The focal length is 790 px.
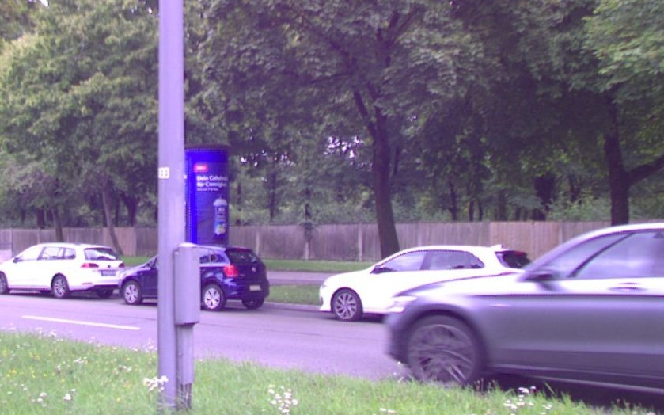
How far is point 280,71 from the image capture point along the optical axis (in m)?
15.9

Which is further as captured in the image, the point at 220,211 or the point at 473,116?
the point at 473,116

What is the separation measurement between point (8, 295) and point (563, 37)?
15.5 m

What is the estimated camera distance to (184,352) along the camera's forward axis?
10.0 meters

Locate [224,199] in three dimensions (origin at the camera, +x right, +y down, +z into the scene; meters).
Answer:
(-3.02, -0.21, 21.86)

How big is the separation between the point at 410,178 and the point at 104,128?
19977 mm

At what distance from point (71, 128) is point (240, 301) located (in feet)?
44.9

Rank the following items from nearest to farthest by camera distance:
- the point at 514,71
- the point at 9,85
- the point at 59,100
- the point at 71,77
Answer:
1. the point at 514,71
2. the point at 59,100
3. the point at 71,77
4. the point at 9,85

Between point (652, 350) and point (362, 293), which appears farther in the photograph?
point (362, 293)

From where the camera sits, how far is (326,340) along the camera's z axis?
39.1ft

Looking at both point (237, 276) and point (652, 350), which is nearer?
point (652, 350)

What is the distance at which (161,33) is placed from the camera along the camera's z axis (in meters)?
4.77

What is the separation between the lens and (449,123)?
22.9 metres

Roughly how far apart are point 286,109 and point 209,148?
334 centimetres

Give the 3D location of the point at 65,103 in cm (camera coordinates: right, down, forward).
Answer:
(-867, -332, 2477)

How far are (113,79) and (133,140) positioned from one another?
2146mm

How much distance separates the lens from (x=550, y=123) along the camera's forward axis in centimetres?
1998

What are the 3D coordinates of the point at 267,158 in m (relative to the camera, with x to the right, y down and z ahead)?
(-2.78, -1.98, 33.06)

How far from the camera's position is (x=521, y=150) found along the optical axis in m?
23.9

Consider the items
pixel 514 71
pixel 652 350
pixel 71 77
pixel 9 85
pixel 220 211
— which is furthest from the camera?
pixel 9 85

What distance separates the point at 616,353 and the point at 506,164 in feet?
62.0

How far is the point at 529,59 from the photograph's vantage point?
18559 mm

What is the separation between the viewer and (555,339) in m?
7.30
